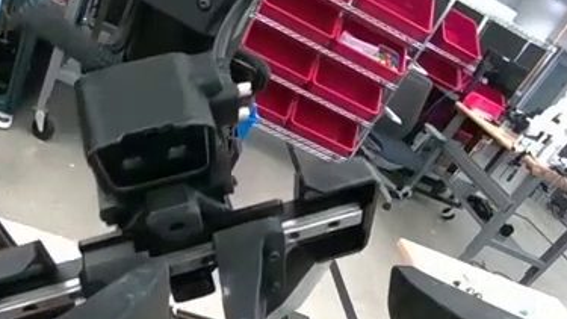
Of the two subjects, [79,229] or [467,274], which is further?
[79,229]

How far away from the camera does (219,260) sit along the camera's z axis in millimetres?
195

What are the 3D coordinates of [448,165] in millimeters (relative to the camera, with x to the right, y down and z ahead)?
(1372, 61, 4276)

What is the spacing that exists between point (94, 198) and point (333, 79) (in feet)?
6.609

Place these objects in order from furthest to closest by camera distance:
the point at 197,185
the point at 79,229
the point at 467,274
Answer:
1. the point at 79,229
2. the point at 467,274
3. the point at 197,185

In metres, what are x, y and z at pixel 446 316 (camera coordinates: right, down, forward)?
(0.027, 0.026, 0.082)

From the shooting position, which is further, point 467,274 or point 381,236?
point 381,236

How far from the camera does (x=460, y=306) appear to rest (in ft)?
0.271

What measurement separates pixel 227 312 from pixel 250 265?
0.021 m

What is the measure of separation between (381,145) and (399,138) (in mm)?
172

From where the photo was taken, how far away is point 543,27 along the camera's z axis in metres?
5.406

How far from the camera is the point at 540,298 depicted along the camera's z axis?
5.644 ft

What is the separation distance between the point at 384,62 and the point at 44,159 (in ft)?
7.721

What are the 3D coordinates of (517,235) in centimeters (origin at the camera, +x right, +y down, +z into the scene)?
(174.5, 57.7, 381.0)

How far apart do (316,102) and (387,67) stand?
0.541 meters

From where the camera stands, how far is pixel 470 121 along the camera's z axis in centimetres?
401.4

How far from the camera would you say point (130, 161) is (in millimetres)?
182

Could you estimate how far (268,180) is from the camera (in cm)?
332.0

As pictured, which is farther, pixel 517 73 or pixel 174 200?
pixel 517 73

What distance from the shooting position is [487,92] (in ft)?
13.822

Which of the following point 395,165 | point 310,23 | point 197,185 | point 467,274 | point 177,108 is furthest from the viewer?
point 395,165

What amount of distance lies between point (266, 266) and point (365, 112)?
3.479m

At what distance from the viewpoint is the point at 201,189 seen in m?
0.212
